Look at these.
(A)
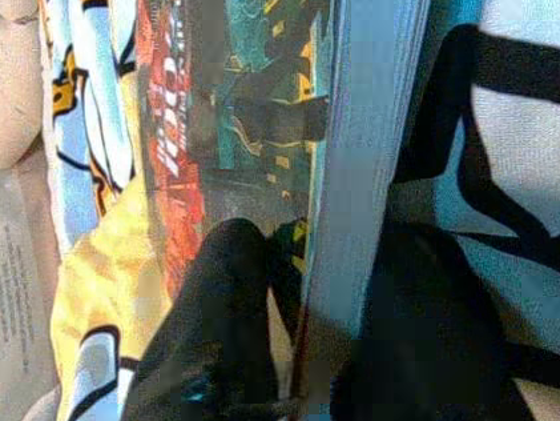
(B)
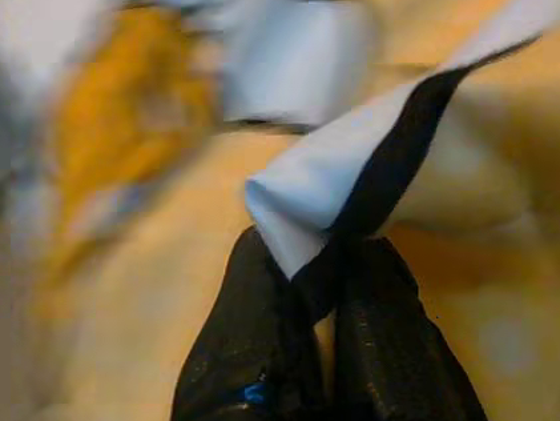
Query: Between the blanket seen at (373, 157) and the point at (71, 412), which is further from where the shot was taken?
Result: the point at (71, 412)
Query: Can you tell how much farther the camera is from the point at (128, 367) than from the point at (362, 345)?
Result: 4.3 inches
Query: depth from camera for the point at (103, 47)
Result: 9.1 inches
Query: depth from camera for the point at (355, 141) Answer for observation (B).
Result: 2.8 inches
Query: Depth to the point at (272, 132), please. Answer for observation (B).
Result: 8.3 inches
